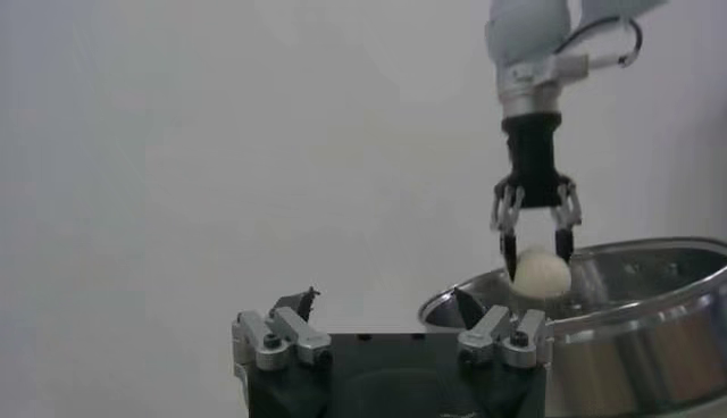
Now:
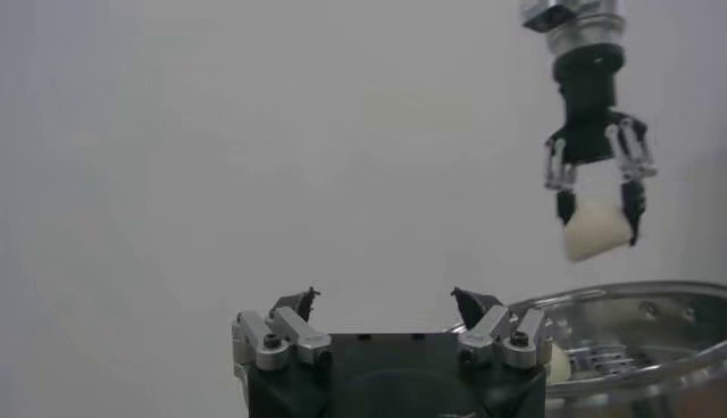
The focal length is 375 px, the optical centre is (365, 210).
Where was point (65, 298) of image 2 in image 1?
[68, 268]
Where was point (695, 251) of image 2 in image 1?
[681, 219]
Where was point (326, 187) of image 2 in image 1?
[323, 158]
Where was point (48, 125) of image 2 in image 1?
[41, 96]
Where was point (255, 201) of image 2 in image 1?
[252, 172]
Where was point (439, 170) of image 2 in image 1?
[434, 141]
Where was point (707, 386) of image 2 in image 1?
[683, 320]
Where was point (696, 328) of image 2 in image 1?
[678, 281]
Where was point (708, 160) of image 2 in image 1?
[696, 130]
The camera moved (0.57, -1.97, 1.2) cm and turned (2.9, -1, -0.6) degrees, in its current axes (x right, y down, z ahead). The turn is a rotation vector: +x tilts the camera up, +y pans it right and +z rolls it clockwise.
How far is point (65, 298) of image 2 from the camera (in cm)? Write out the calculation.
Match in image 1: (68, 268)
Lens distortion: small
With the camera's turn undone = (68, 268) rotated by (-2.9, 1, 0.6) degrees = (75, 284)
Parallax in y = 284 − 298 = -14 px
Pixels from centre = 284 − 210 = 74 px
Depth = (focal length × move down − pixels from centre × move ahead) ÷ parallax = (375 × (-1.97) − 74 × 1.2) ÷ (-14) = (-738.75 − 88.8) ÷ (-14) = -827.55 ÷ (-14) = 59.1 cm
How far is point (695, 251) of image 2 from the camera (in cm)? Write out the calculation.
Match in image 1: (681, 219)
Lens distortion: small
With the camera's turn undone = (681, 219) rotated by (-2.9, 1, 0.6) degrees = (693, 242)
Parallax in y = 242 − 251 = -9 px, too small to triangulate
Estimated depth ≈ 76.0 cm
